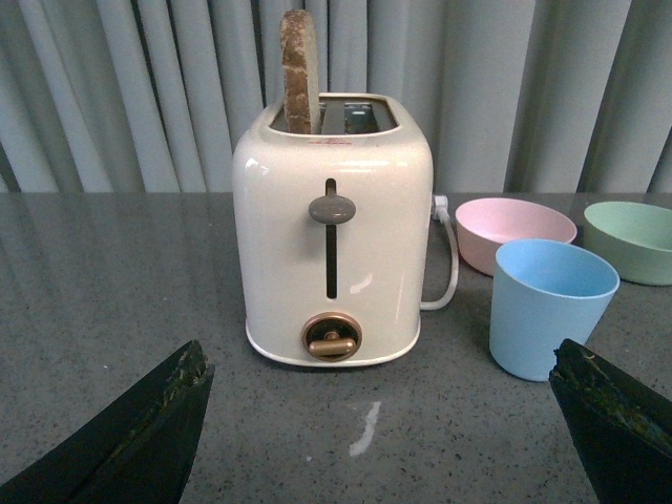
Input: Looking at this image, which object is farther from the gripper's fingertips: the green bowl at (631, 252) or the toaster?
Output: the green bowl
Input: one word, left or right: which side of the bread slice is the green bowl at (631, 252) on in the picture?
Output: right
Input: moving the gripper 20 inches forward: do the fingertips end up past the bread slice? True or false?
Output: true
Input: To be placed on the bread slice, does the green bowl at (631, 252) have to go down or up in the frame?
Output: up
